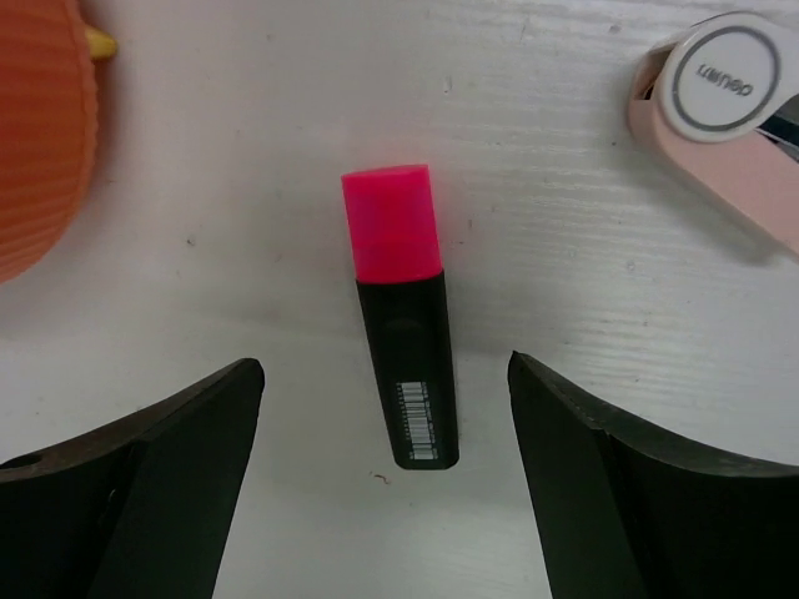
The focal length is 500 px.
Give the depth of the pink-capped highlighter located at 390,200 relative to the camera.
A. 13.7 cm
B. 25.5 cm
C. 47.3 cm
A
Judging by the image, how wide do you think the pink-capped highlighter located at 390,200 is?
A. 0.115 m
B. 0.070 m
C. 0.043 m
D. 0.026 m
D
